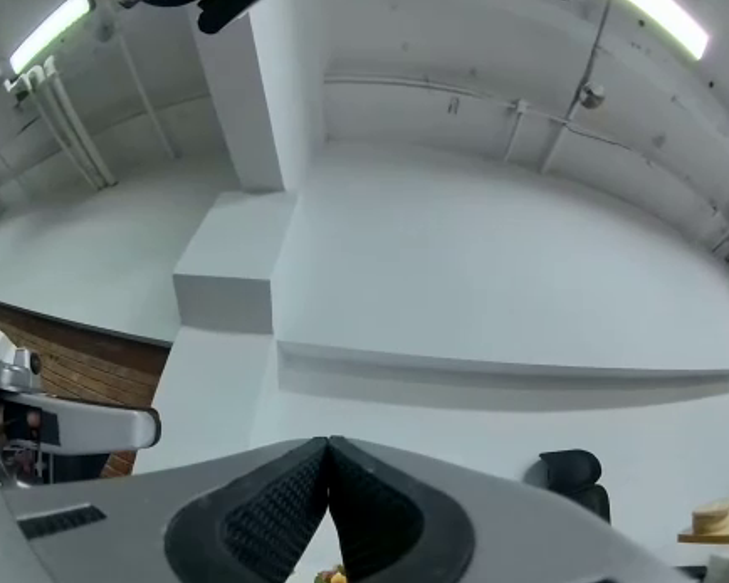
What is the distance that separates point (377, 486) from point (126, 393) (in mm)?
1405

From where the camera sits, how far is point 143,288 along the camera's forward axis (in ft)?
3.290

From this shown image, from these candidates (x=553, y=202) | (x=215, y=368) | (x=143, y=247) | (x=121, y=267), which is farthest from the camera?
(x=553, y=202)

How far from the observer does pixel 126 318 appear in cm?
90.2

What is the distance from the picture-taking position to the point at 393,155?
1712mm

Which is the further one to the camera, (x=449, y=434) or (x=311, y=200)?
(x=311, y=200)

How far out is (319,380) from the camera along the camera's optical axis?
3.139 ft

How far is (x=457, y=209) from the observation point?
1.396 m

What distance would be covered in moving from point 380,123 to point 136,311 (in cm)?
195.3

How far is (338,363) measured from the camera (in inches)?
39.48

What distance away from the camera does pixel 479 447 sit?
0.854 metres

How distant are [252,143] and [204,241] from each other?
1.497ft

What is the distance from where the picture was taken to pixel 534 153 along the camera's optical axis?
174.4 cm

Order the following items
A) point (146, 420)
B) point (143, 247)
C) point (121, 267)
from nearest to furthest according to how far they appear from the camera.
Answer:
1. point (146, 420)
2. point (121, 267)
3. point (143, 247)

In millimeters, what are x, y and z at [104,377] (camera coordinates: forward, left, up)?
(846, 1303, -415)

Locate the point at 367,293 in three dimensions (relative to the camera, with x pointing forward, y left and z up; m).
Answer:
(1.021, -0.011, -0.006)

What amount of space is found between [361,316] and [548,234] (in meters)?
1.261

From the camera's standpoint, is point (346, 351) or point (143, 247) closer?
point (346, 351)

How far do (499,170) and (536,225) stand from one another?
1.967ft

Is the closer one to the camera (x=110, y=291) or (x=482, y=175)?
(x=110, y=291)

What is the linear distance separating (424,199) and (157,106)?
2.226 meters

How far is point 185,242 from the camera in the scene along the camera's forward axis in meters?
1.182

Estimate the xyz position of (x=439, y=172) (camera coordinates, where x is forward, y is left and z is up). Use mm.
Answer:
(1618, -505, 791)
